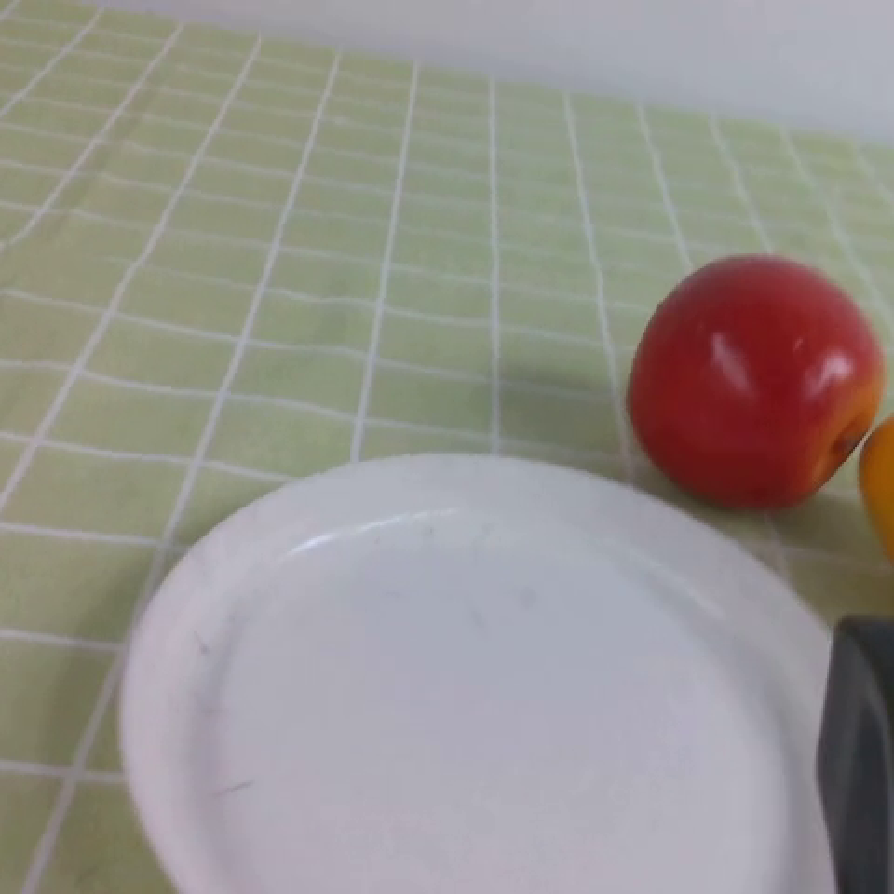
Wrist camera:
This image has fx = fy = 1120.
If the apple seen at (757,367) were pushed a little toward the left edge of the frame, would it get farther from the centre? no
If this photo were flipped top-to-bottom, on which side would the apple seen at (757,367) appear, right or left? right
